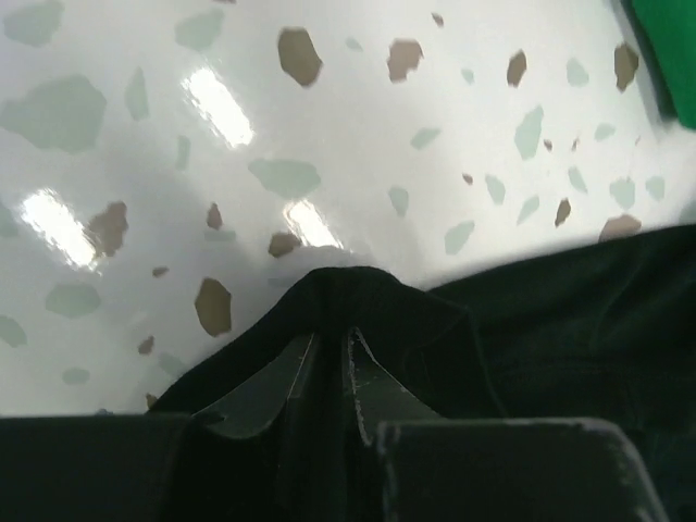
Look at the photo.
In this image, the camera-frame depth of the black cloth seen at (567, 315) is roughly 19 centimeters.
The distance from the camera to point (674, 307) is 21 centimeters.
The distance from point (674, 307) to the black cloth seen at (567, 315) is 7 centimeters.
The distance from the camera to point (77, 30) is 12 centimeters.
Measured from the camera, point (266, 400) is 8 centimeters away.
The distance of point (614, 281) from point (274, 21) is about 18 centimeters.
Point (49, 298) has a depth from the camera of 13 centimeters.
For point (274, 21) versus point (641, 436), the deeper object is point (641, 436).
